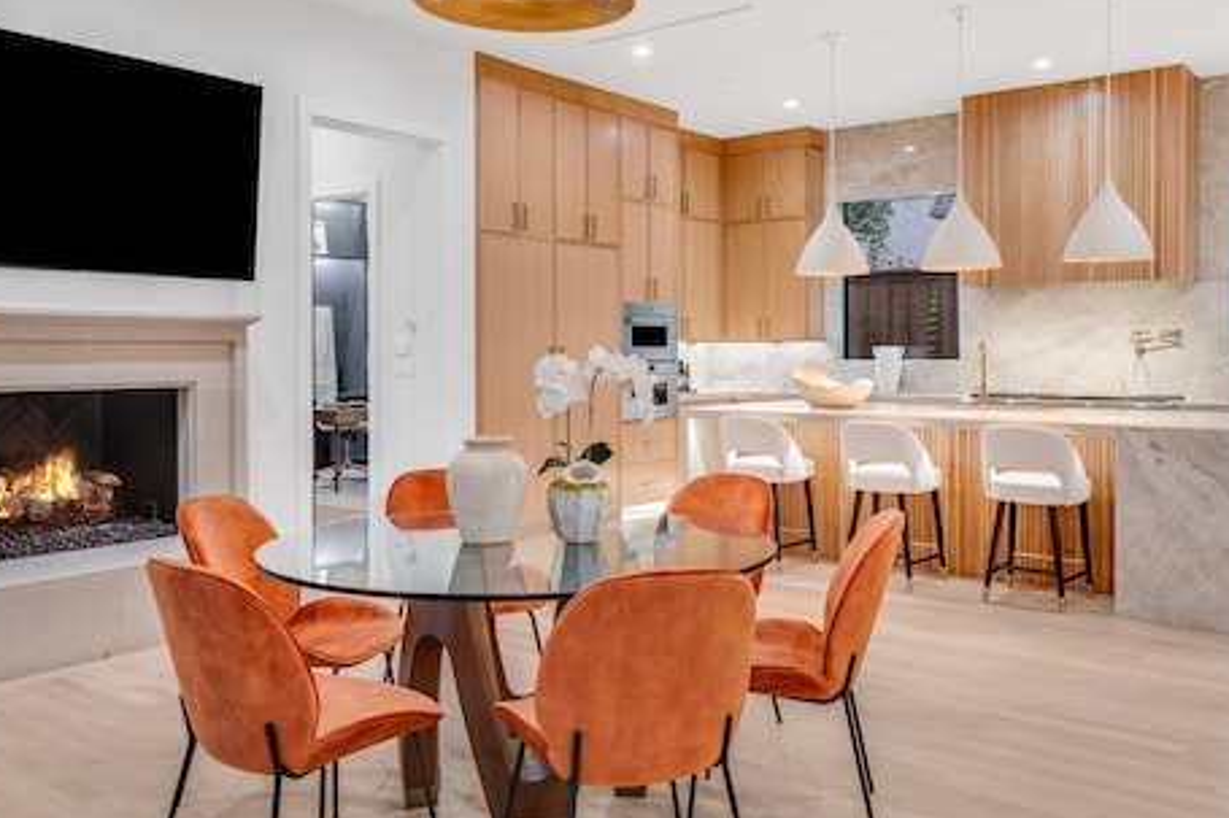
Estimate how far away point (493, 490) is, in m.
2.896
